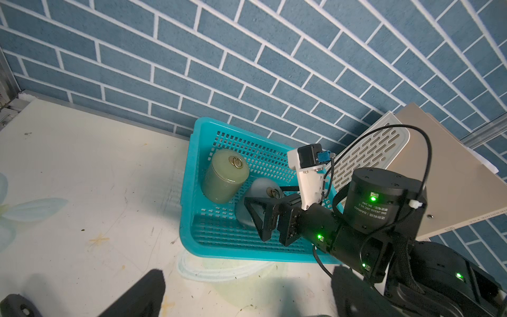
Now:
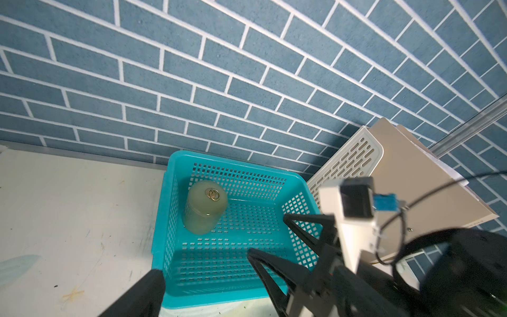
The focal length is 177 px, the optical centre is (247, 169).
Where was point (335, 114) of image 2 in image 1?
[361, 98]
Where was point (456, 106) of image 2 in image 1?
[484, 102]
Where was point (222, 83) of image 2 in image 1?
[254, 52]
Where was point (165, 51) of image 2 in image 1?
[203, 10]
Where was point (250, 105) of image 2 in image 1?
[278, 79]
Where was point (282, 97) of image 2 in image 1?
[311, 73]
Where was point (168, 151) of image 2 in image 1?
[190, 121]
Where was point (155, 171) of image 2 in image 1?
[176, 139]
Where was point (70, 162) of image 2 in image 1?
[95, 119]
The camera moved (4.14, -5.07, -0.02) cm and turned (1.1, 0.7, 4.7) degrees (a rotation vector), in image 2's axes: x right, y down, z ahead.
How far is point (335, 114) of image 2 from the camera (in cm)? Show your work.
In image 1: (361, 98)
Lens distortion: small
With the camera's turn undone = (361, 98) rotated by (-1.1, -0.7, -4.7) degrees = (351, 94)
Disparity in y = 94 - 114 = -20 px
Pixels from centre = 94 - 169 = -75 px
Depth = (focal length * move down - pixels from centre * move ahead) / disparity = (177 * (-5.07) - (-75) * (-0.02)) / (-20) = (-897.39 - 1.5) / (-20) = -898.89 / (-20) = 44.9 cm
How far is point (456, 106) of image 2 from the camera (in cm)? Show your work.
In image 1: (484, 102)
Lens distortion: small
With the camera's turn undone = (484, 102) rotated by (-1.1, -0.7, -4.7) degrees = (470, 88)
Disparity in y = 88 - 106 = -18 px
Pixels from centre = 88 - 169 = -81 px
Depth = (focal length * move down - pixels from centre * move ahead) / disparity = (177 * (-5.07) - (-81) * (-0.02)) / (-18) = (-897.39 - 1.62) / (-18) = -899.01 / (-18) = 49.9 cm
